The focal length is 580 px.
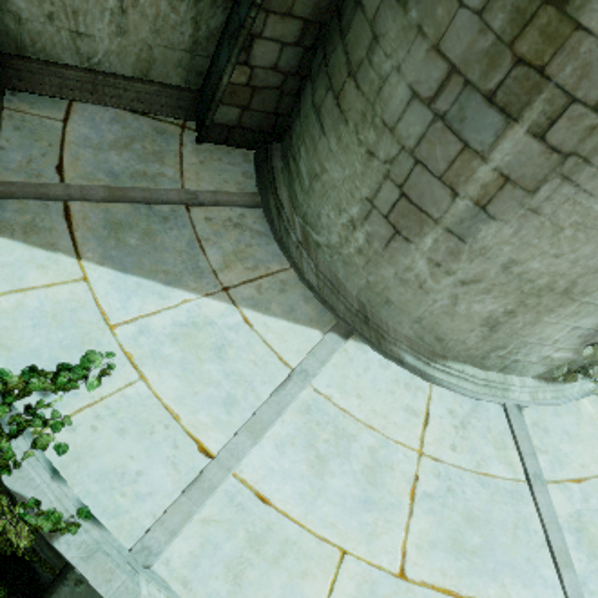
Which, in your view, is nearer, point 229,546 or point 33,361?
point 229,546

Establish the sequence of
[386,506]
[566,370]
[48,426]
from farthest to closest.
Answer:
[566,370]
[386,506]
[48,426]

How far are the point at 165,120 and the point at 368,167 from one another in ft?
10.5

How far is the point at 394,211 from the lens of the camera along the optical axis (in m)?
6.37

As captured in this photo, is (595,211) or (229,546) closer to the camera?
(229,546)

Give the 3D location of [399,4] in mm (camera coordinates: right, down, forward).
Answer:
(847, -2512, 5754)

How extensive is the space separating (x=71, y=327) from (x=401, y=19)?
421 centimetres

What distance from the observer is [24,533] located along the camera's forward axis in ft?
14.8

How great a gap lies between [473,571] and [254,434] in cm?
270

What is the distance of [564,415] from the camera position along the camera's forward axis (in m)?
7.58

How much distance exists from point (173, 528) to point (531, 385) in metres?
4.83

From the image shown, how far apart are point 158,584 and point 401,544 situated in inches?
99.2

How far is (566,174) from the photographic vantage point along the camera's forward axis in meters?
5.30

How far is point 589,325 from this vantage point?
6565mm

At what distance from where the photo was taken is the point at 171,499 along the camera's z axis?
5137 millimetres

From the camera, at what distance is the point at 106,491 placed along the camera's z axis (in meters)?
4.96

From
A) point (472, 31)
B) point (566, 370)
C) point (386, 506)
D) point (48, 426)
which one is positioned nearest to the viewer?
point (48, 426)

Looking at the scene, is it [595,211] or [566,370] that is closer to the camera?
[595,211]

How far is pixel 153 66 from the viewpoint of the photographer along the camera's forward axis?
7988 mm

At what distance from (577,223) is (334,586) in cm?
395

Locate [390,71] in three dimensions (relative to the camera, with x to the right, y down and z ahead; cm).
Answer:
(82, -204, 596)

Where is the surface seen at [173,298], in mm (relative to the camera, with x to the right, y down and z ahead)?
(-1428, 27, 6502)

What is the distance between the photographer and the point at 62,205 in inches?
264
